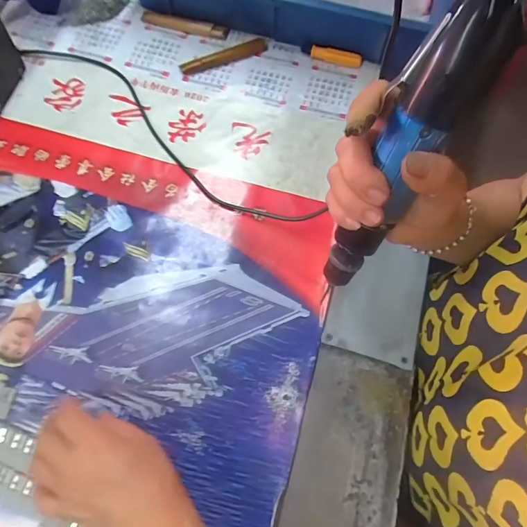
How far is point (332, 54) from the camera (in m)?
0.522
